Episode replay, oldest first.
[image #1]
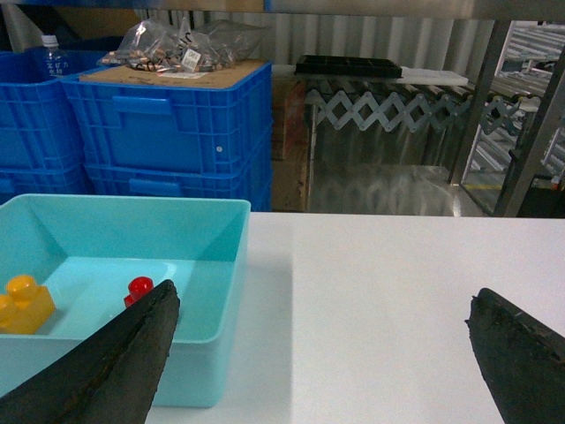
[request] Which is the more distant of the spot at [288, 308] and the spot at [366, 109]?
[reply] The spot at [366, 109].
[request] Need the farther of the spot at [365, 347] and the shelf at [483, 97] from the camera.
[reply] The shelf at [483, 97].
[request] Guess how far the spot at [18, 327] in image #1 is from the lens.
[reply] 37.3 centimeters.
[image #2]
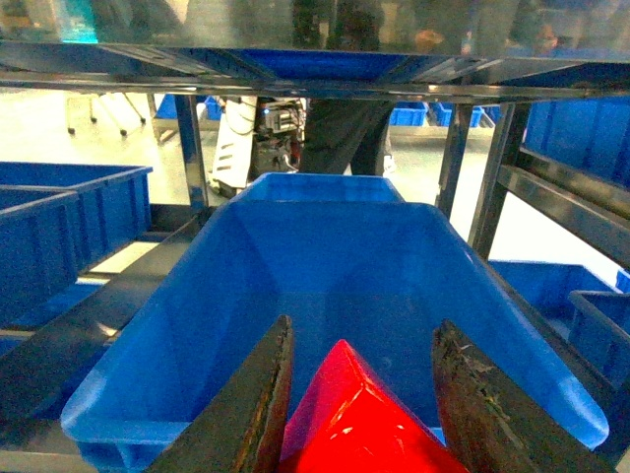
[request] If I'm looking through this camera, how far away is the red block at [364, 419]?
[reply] 7.5 centimeters.
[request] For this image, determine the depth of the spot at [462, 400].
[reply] 7.9 centimeters.
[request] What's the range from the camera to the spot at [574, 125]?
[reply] 79.2 centimeters.
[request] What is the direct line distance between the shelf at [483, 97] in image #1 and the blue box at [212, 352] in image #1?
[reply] 130.1 centimeters.
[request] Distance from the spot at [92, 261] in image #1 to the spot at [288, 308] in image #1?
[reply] 29.5 centimeters.
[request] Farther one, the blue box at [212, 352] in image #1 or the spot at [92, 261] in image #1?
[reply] The spot at [92, 261] in image #1.
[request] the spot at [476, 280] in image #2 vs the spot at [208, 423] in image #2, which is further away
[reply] The spot at [476, 280] in image #2.
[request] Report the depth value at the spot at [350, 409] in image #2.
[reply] 7.7 centimeters.
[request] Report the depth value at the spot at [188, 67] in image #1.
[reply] 79.1 centimeters.
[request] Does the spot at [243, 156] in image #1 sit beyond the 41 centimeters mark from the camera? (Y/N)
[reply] Y.
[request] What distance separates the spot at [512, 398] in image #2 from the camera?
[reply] 7.1 centimeters.
